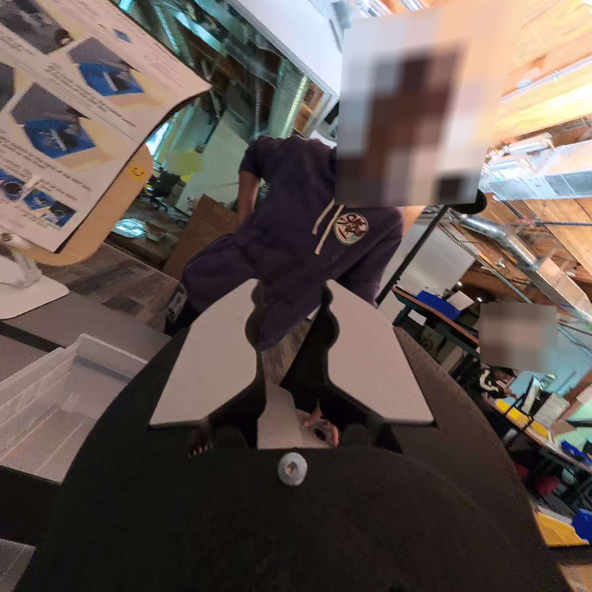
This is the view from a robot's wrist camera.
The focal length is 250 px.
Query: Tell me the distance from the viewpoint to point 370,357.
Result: 0.08 m
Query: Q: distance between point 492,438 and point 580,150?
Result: 3.00 m
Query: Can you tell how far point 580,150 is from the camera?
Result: 1.87 m
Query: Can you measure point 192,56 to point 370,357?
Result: 6.58 m
